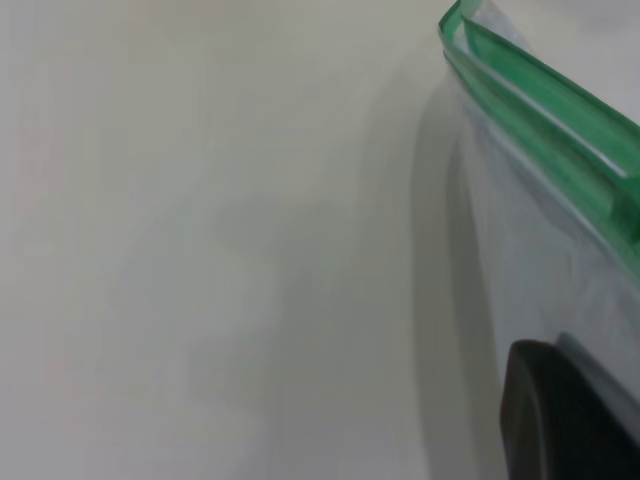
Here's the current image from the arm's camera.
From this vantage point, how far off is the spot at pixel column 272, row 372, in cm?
27.7 cm

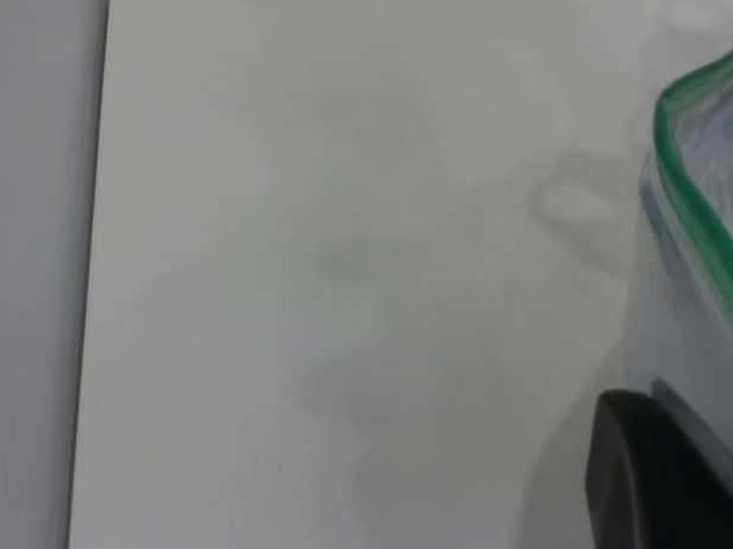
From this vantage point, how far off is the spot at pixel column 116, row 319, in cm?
42.5 cm

